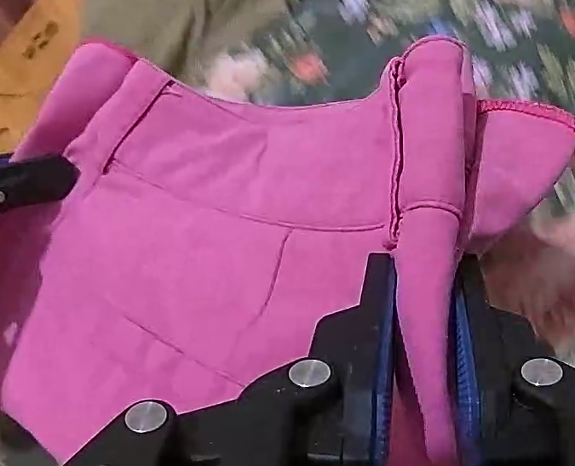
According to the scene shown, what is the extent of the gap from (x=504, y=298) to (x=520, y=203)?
0.286 feet

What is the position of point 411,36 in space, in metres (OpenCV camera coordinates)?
(0.064, -0.104, 0.260)

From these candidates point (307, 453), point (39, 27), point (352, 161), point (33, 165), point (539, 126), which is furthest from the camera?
point (39, 27)

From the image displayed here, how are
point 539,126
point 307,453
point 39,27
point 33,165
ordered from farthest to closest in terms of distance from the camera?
point 39,27, point 33,165, point 539,126, point 307,453

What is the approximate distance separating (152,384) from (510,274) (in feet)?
0.482

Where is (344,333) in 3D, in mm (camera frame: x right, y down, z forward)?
(10, 18, 92)

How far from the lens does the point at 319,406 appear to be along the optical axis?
0.252 ft

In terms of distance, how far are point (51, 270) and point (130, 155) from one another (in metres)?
0.060

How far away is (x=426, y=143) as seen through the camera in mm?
129

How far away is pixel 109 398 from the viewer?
0.558 feet

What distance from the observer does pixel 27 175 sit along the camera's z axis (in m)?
0.209

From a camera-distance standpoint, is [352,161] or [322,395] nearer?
[322,395]

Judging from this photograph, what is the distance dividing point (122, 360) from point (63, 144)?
0.369 ft

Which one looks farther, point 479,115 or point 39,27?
point 39,27

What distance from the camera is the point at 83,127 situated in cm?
23.5

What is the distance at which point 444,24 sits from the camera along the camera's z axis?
25.7 cm

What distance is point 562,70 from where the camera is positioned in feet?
0.752

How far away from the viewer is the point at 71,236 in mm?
211

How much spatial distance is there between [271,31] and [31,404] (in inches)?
9.87

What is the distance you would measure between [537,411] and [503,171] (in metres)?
0.080

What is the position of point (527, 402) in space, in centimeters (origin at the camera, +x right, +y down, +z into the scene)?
(3.4, 2.7, 7.0)

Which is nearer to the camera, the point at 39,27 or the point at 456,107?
the point at 456,107

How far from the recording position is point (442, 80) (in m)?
0.136
